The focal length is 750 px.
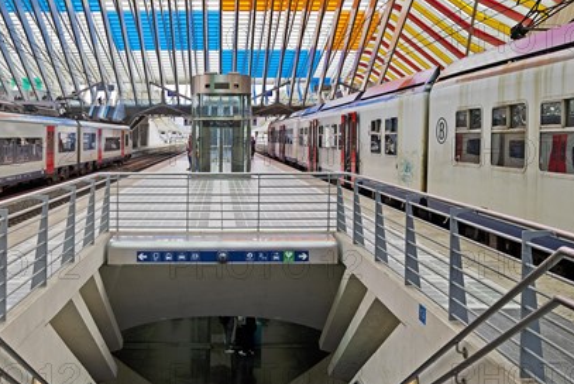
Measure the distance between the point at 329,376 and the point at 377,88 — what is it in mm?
8728

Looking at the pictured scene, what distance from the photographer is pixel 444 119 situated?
12639 mm

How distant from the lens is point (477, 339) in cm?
572

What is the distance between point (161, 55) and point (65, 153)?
27367mm

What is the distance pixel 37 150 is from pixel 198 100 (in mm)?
6187

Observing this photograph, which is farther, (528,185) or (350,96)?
(350,96)

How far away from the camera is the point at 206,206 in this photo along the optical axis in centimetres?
1607

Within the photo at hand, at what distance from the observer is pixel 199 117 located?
75.0 ft

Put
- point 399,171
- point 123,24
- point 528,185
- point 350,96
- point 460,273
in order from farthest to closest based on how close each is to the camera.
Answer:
point 123,24 → point 350,96 → point 399,171 → point 528,185 → point 460,273

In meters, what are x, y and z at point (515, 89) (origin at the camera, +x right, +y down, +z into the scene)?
(3.01, -1.35, 9.75)

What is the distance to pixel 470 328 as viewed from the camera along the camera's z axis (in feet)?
16.9

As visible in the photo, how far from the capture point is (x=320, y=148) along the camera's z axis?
26053 millimetres

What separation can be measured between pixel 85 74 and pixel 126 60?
3.14 metres

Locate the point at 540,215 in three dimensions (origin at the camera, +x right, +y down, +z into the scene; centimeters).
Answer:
(309, 28, 899)

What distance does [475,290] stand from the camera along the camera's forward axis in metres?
7.50

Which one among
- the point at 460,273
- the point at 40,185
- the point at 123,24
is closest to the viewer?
the point at 460,273

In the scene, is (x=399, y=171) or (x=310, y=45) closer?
(x=399, y=171)

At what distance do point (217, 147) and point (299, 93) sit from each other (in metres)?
44.7

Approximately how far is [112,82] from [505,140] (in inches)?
2052

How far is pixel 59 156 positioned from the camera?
1118 inches

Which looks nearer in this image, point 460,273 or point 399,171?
point 460,273

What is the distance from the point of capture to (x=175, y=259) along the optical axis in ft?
37.0

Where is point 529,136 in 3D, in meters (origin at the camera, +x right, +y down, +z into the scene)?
(3.07, -0.71, 9.36)
